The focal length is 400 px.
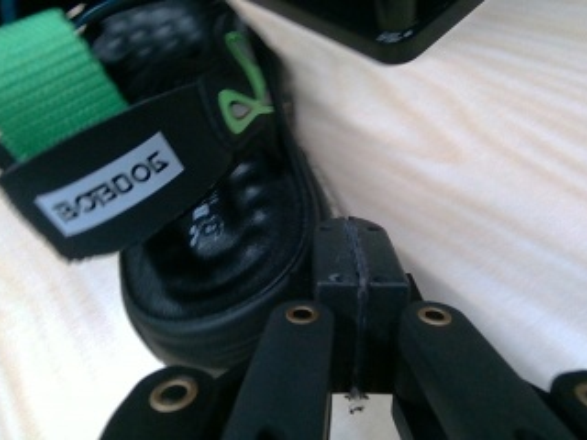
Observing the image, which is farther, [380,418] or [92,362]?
[92,362]

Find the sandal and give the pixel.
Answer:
(193,228)

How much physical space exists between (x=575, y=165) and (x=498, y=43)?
0.230 ft

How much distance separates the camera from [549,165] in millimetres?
136

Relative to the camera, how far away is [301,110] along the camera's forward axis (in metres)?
0.179

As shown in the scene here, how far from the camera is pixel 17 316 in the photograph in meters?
0.161

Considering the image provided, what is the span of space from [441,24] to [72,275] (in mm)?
192

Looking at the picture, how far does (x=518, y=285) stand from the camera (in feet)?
0.391

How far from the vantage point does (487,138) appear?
0.148m

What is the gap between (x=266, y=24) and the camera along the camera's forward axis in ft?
0.721

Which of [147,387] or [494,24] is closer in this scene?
[147,387]

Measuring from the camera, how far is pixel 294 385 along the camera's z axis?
0.056 metres

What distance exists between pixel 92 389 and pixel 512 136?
0.573 ft

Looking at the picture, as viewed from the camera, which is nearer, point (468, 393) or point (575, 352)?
point (468, 393)

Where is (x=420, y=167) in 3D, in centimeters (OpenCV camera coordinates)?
(4.8, -2.0, 14.9)

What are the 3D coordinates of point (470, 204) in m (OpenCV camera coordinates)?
(0.061, -0.005, 0.136)

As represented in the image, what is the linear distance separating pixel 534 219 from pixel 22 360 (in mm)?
189

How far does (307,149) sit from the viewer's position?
167 millimetres
